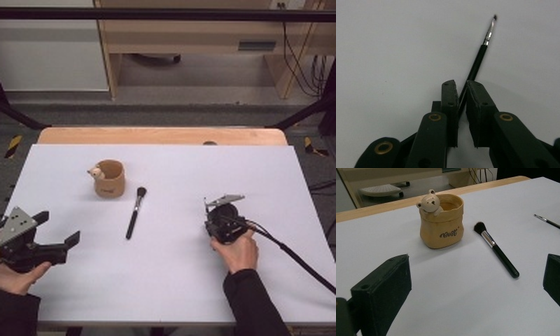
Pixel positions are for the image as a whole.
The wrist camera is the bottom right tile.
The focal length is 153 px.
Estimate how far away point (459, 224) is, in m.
0.277
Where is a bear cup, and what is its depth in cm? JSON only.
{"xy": [441, 220], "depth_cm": 25.0}
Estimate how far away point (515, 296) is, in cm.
22.2
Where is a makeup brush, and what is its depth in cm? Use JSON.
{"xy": [496, 250], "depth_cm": 27.9}
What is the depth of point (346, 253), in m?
0.277
